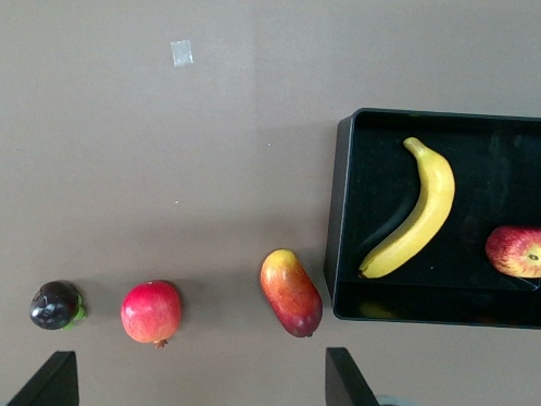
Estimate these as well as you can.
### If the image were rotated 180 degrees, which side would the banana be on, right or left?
left

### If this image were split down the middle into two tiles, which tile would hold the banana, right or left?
right

